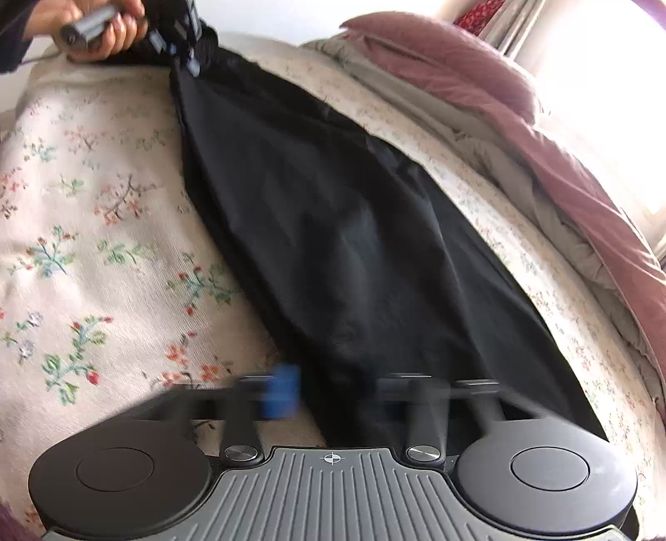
**If I drew a straight line from the surface at (x=455, y=196) to the surface at (x=150, y=309), how long would it be? Use a full sentence.**
The actual distance between the surface at (x=455, y=196) and the surface at (x=150, y=309) is close to 16.4 inches.

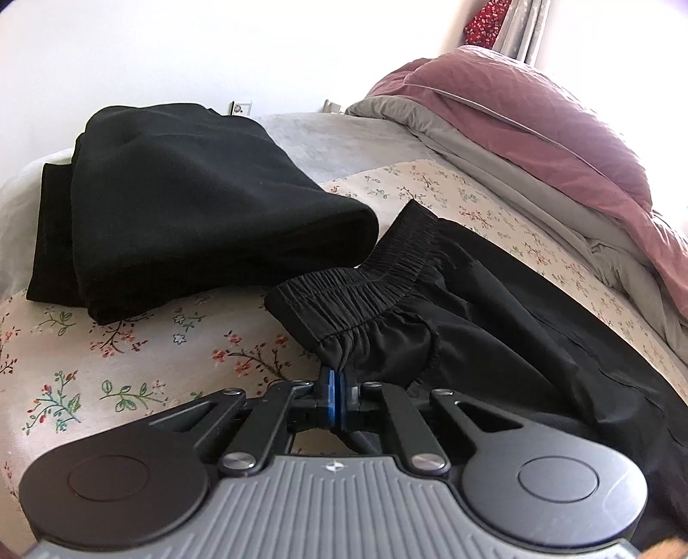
**If I drew a straight line from the surface at (x=363, y=26) to the surface at (x=147, y=357), how long would it be? Use a full sentence.**
The actual distance between the surface at (x=363, y=26) and the surface at (x=147, y=357) is close to 64.8 inches.

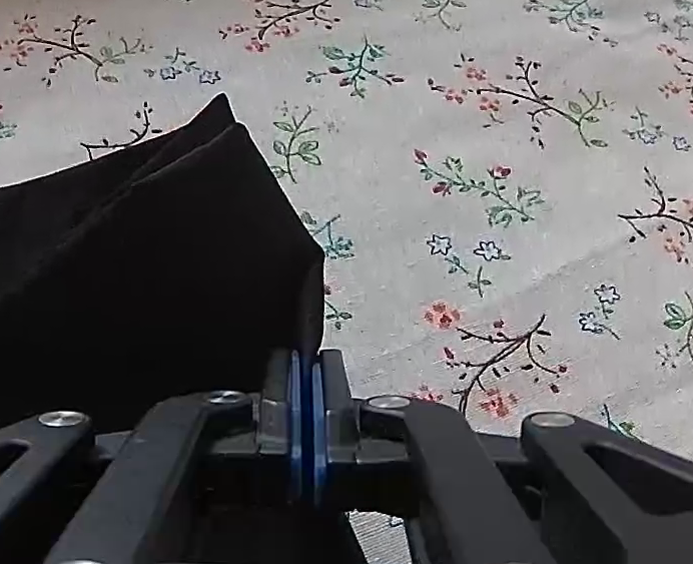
**If I drew a straight line from the surface at (x=639, y=241) to the surface at (x=412, y=55), how long would it be? Use a full sentence.**
The actual distance between the surface at (x=639, y=241) and the surface at (x=412, y=55) is close to 5.2 inches.

